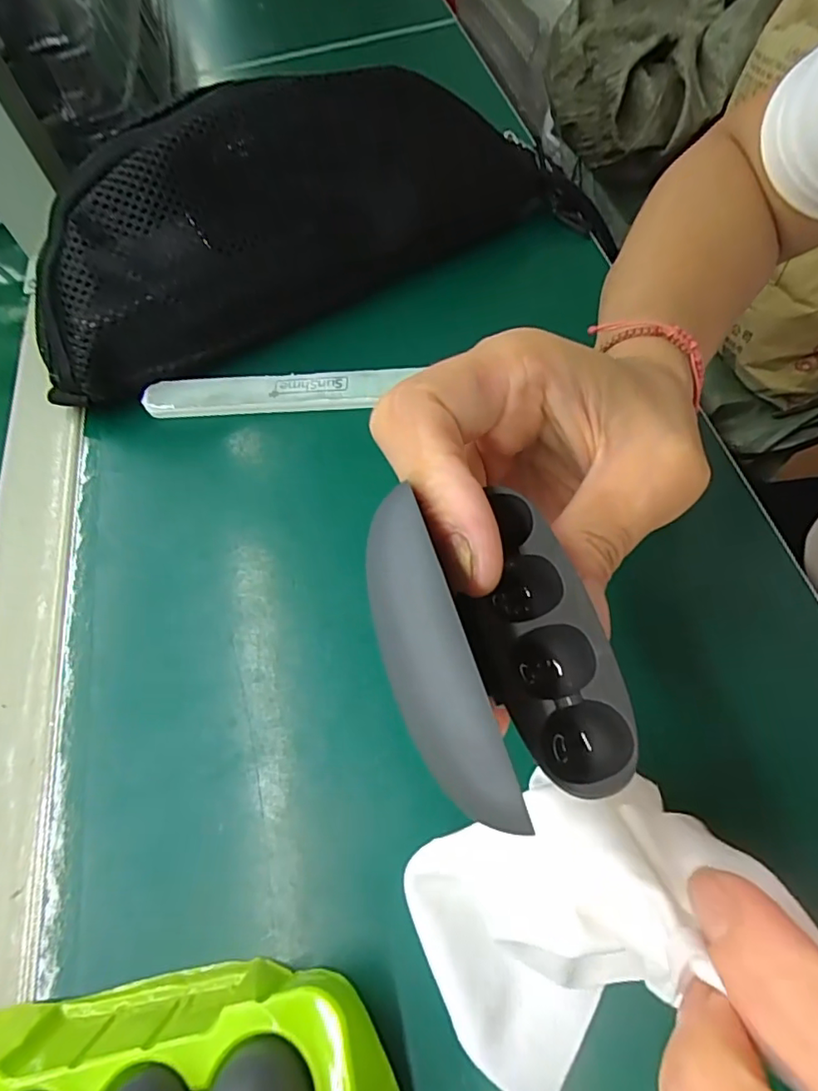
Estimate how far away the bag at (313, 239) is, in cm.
29.2
